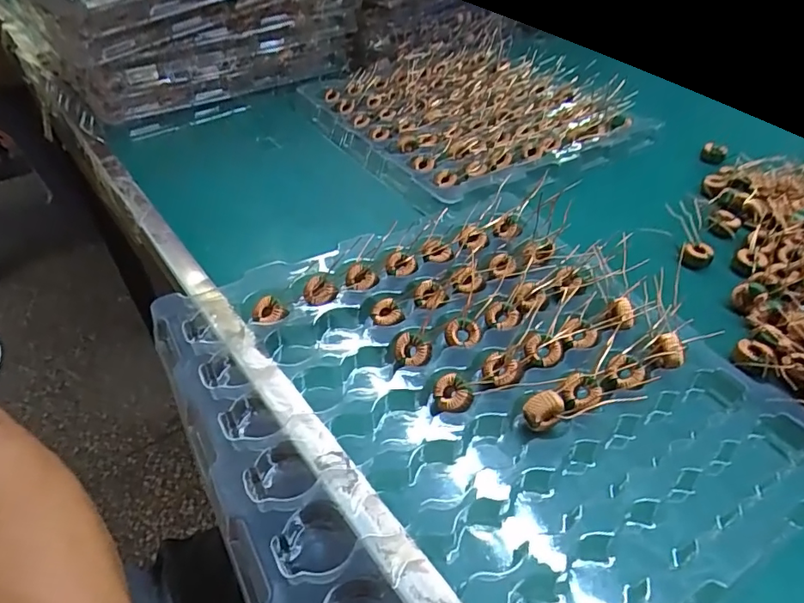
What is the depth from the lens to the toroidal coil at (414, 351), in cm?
30.9
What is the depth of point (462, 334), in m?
0.318
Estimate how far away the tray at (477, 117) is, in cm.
58.7
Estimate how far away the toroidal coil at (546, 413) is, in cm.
28.2
